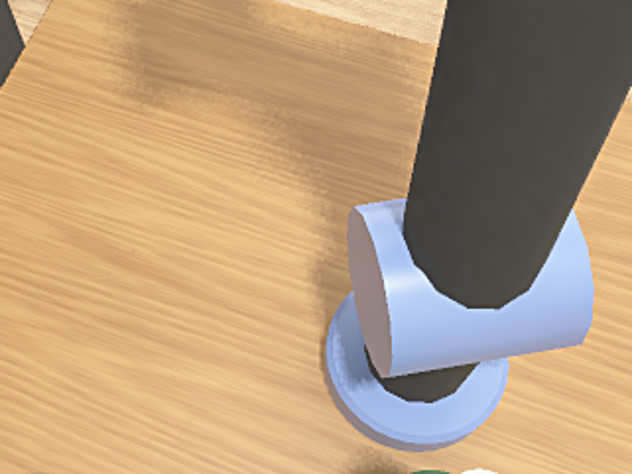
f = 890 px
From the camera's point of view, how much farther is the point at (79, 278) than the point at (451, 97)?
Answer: That's about 29.6 cm.
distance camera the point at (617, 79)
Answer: Depth: 29.0 cm.
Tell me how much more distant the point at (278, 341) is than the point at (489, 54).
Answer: I'd say 31.6 cm.
